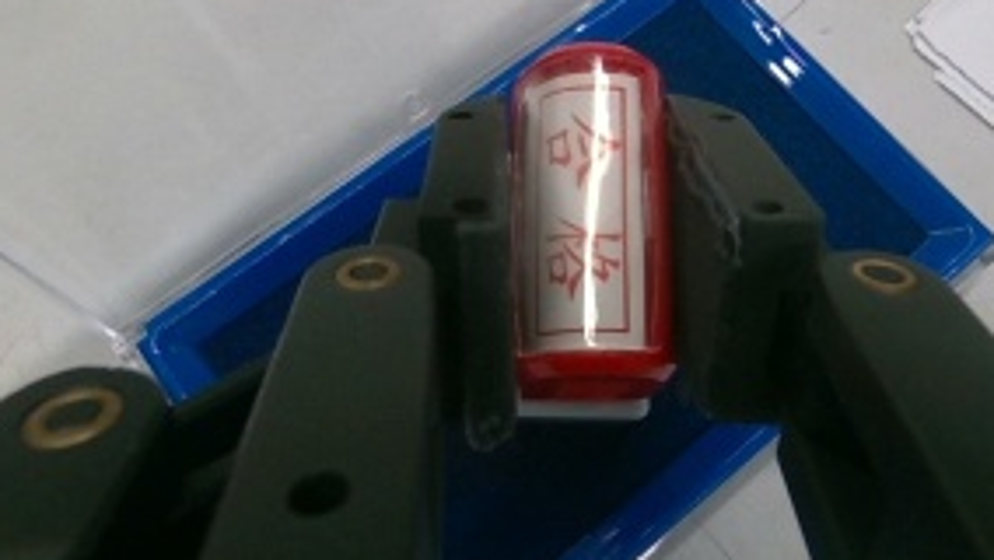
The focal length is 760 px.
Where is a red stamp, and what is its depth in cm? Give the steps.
Pixel: (593, 225)
Edges: (591, 43), (591, 404)
Size in pixels = 404 - 43 = 361 px
Actual size ≈ 5.0 cm
Distance = focal length × actual size / size in pixels = 760 × 5.0 / 361 = 10.5 cm
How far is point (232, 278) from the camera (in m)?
0.13
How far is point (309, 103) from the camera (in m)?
0.16
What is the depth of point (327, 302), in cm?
7.4
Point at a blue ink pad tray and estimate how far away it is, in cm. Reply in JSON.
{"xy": [838, 190], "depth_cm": 14.1}
